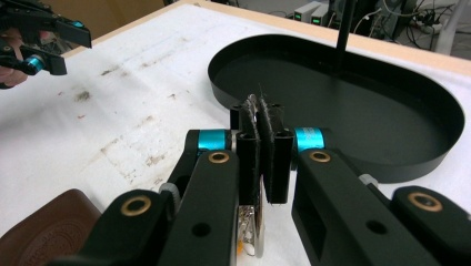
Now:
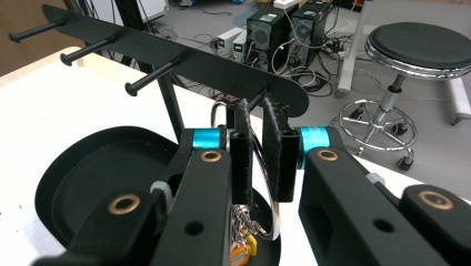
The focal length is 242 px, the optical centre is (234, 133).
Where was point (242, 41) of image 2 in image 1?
[322, 14]
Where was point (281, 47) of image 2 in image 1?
[366, 17]
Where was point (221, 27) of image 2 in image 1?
[297, 2]
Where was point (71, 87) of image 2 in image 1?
[200, 20]
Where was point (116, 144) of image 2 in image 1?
[256, 53]
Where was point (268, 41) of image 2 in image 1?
[352, 11]
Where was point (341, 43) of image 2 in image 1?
[437, 15]
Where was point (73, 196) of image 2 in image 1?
[230, 85]
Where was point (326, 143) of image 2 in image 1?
on the gripper
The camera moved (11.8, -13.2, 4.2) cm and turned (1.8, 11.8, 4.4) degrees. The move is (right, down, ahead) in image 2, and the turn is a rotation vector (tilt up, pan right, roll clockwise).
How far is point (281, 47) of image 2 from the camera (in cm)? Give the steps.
In image 1: (366, 17)
Lens distortion: small
Without the rotation = (366, 17) rotated by (-1.8, -11.8, -4.4) degrees = (298, 28)
Shift in y = 28 - 47 = -19 px
Pixels from centre = 28 - 133 = -105 px
Depth = (focal length * move down - pixels from centre * move ahead) / shift = (242 * (-13.2) - (-105) * 4.2) / (-19) = (-3194.4 - (-441)) / (-19) = -2753.4 / (-19) = 144.9 cm
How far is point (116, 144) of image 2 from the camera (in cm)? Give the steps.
In image 1: (256, 53)
Lens distortion: small
Without the rotation = (256, 53) rotated by (-1.8, -11.8, -4.4) degrees = (200, 61)
Shift in x = 200 - 116 = 84 px
Pixels from centre = 200 - 234 = -34 px
Depth = (focal length * move right - pixels from centre * move ahead) / shift = (242 * 11.8 - (-34) * 4.2) / 84 = (2855.6 - (-142.8)) / 84 = 2998.4 / 84 = 35.7 cm
